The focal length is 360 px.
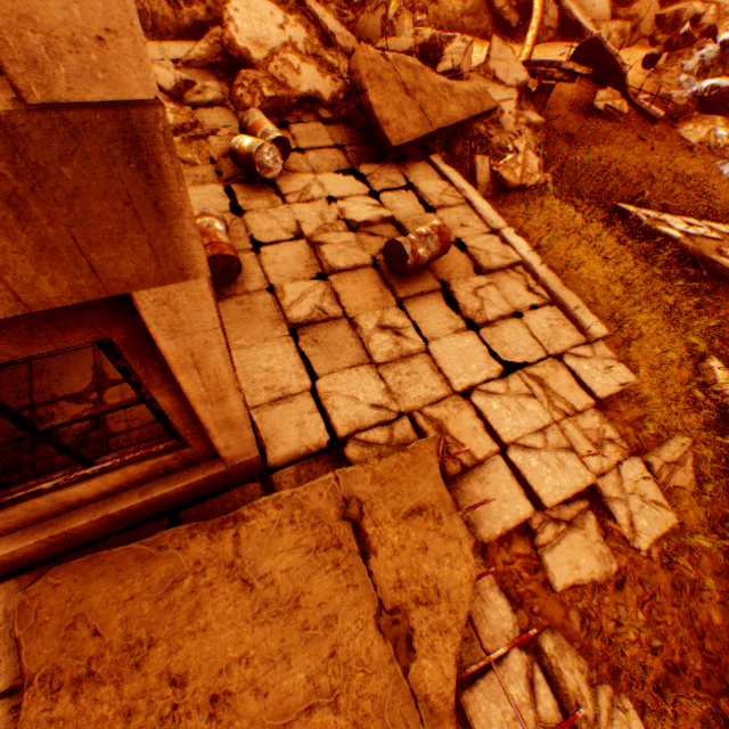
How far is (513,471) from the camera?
438cm

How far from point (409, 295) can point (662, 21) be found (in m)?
21.5

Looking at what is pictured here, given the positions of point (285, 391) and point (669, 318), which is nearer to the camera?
point (285, 391)

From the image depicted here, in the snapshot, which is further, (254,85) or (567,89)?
(567,89)

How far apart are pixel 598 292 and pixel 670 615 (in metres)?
4.56

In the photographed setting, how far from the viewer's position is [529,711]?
10.5 feet

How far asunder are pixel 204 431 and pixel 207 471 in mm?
681

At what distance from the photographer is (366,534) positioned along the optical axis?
3248mm

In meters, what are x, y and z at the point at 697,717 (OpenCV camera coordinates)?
(3.60, 3.81, 3.94)

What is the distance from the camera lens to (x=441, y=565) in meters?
3.16

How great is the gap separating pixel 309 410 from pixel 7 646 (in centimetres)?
307

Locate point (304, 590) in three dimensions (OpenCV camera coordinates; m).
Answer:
(-0.48, 1.83, 2.95)

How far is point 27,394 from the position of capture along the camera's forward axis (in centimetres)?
352

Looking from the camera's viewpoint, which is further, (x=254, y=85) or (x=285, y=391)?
(x=254, y=85)

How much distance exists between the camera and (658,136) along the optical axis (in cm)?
1184

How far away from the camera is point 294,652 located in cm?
271

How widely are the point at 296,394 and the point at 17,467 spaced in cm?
257

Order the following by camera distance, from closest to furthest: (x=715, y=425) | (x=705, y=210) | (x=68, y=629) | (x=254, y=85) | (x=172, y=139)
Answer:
(x=172, y=139)
(x=68, y=629)
(x=715, y=425)
(x=254, y=85)
(x=705, y=210)

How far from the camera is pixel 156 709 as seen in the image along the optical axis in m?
2.45

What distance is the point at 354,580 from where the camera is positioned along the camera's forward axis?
303cm

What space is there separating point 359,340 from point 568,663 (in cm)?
405

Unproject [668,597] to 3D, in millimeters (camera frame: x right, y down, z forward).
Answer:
(3595, 2758, 4316)

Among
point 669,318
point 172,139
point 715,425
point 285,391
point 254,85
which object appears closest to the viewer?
point 172,139
